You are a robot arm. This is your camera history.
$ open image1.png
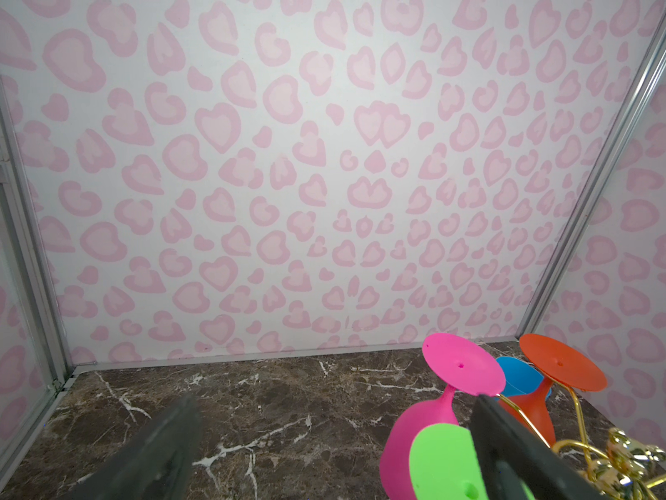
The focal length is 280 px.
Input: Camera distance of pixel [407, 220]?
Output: approx. 64.7 centimeters
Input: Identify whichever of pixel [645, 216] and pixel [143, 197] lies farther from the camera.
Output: pixel [645, 216]
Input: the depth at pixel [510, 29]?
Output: approx. 54.7 centimeters
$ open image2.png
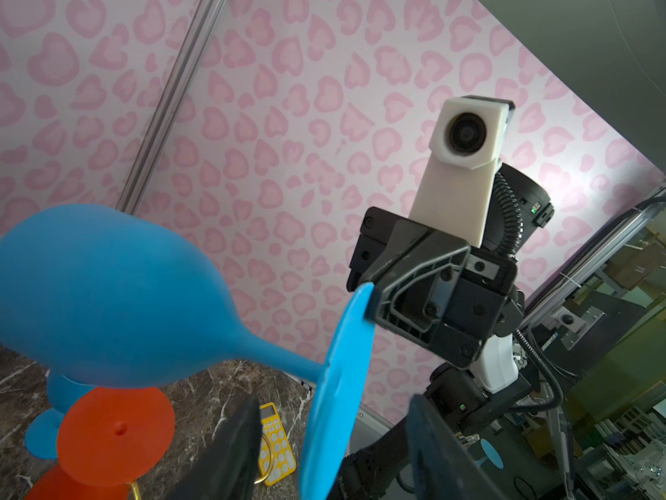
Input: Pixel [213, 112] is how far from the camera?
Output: approx. 66.9 centimeters
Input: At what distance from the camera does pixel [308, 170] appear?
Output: approx. 70.2 centimeters
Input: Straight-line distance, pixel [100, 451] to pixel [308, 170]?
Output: approx. 60.5 centimeters
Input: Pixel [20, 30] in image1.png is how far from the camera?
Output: approx. 37.5 centimeters
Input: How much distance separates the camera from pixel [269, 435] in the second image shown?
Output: approx. 61.0 centimeters
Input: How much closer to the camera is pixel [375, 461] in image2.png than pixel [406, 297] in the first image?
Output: 23.7 centimeters
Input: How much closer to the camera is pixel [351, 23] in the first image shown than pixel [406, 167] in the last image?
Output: 20.7 centimeters
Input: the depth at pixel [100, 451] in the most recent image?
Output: approx. 20.0 centimeters
